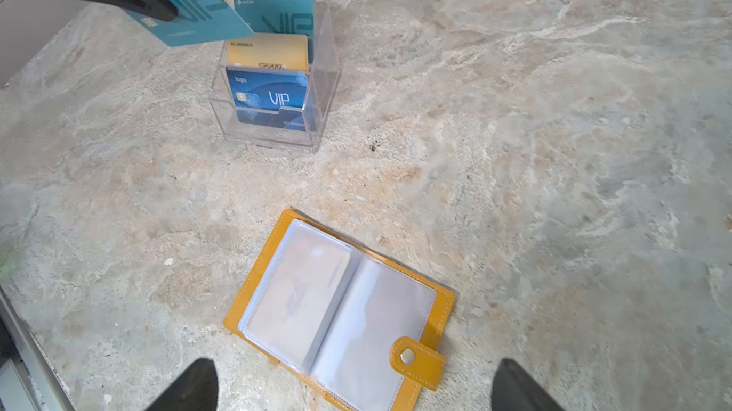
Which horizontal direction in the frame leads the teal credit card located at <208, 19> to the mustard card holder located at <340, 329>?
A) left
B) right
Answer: B)
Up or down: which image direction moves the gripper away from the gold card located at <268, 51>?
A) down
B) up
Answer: A)
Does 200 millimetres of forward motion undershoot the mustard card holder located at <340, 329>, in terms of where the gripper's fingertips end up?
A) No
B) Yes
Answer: A)
